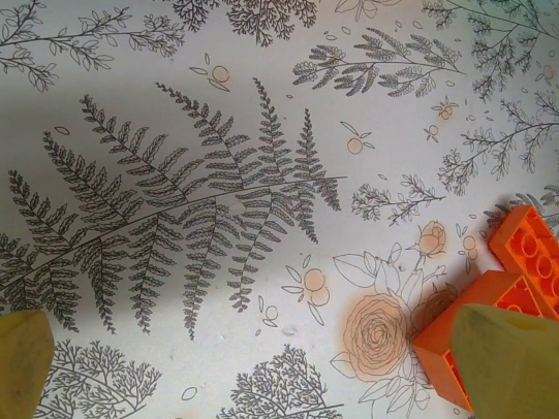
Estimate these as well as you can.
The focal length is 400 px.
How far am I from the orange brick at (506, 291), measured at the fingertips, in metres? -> Roughly 0.159 metres
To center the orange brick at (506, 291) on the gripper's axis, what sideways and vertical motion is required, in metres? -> 0.124 metres to the right, 0.060 metres down
